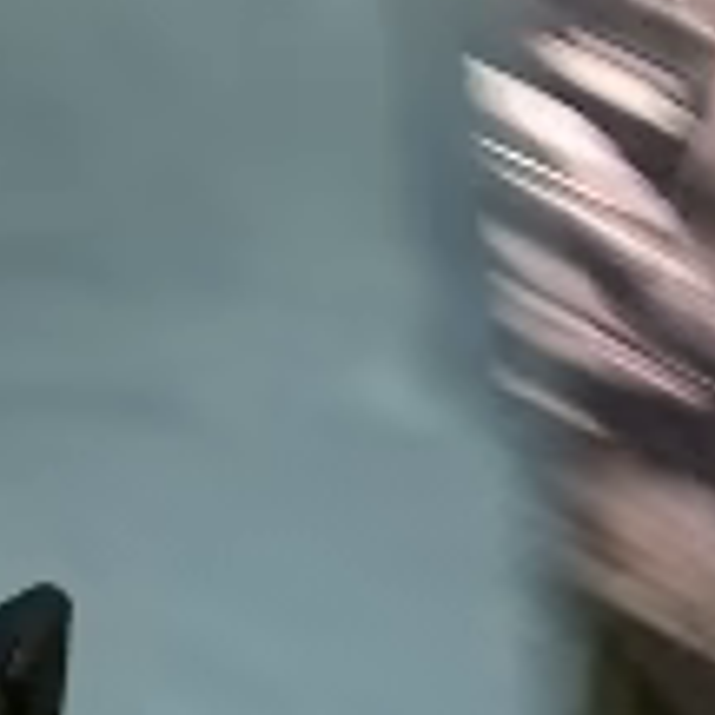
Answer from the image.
Of pixel [473, 453] and pixel [665, 89], the one with the larger depth is pixel [473, 453].
The camera sees pixel [612, 347] at a depth of 0.279 metres.
The straight-line distance between pixel [665, 62] and pixel [612, 347] is 0.054 metres.
As far as I can tell, pixel [645, 327] is 0.276 metres from the camera.
Seen from the camera, pixel [334, 235] lies at a depth of 0.276 metres.
Pixel [665, 62] has a depth from the camera of 0.251 metres.
